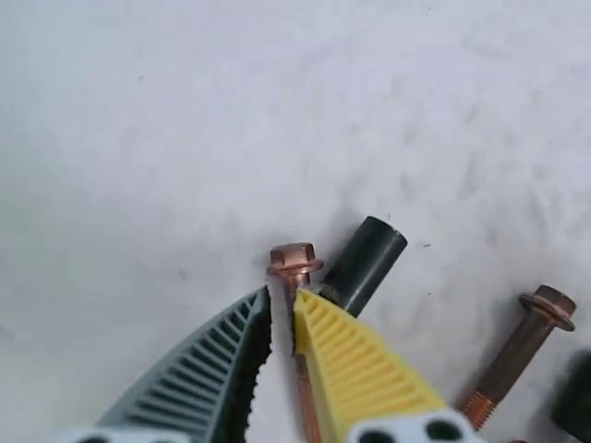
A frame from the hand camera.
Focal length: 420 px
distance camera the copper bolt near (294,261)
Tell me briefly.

0.146 m or so.

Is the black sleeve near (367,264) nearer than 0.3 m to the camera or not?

yes

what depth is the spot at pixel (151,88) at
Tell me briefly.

Somewhere near 0.162 m.

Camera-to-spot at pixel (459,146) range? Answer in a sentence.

The spot at pixel (459,146) sits about 0.167 m away.

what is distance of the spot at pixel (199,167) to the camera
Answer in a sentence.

That's 0.161 m.

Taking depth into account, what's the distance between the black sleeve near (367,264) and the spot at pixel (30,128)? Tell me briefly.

0.136 m

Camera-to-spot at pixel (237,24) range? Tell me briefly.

Maybe 0.165 m.

